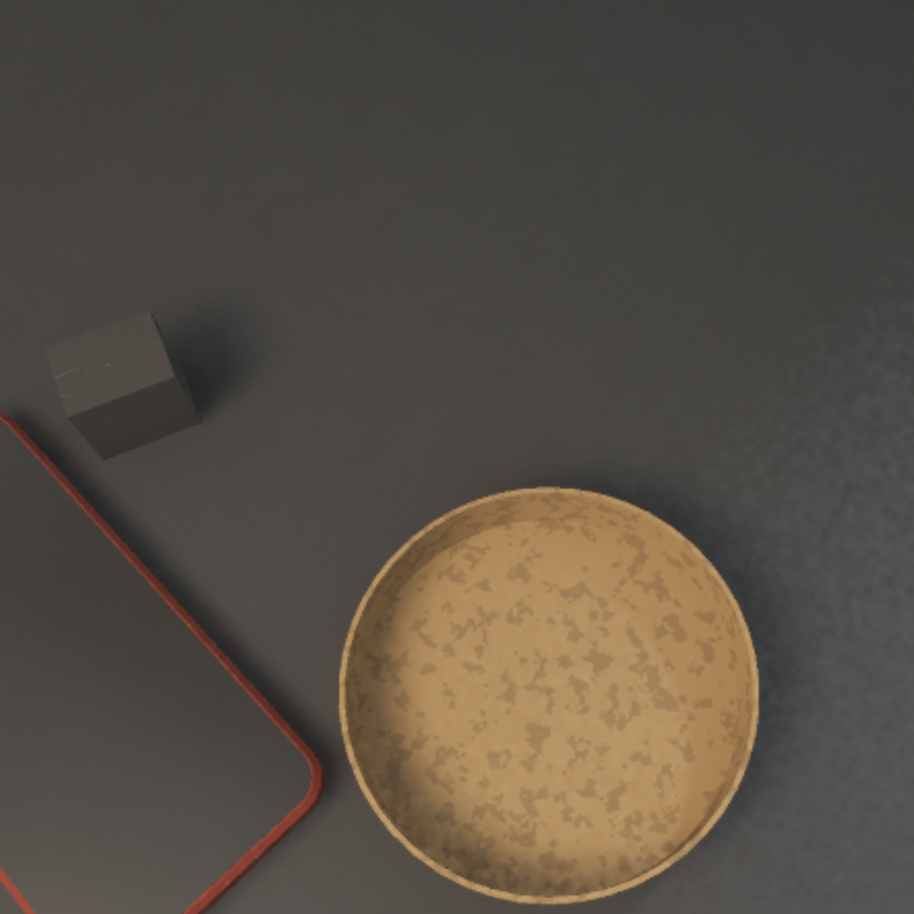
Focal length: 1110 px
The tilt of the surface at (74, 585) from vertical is 90 deg.
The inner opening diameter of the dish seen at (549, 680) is 4 inches.
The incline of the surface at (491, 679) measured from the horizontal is 0 deg.
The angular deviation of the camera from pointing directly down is 25 deg.
